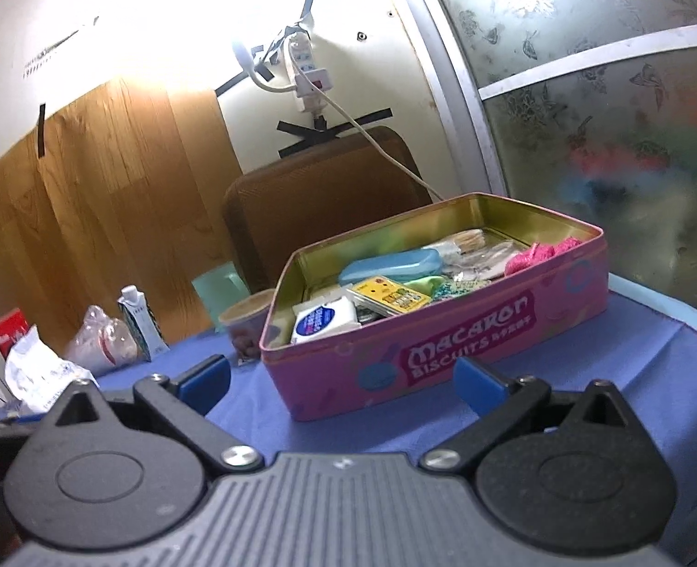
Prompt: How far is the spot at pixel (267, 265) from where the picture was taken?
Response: ~22.9in

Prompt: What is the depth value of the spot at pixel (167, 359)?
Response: ~18.8in

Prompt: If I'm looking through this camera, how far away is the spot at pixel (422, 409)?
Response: ~8.7in

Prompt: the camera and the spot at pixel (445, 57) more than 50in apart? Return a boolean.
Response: false

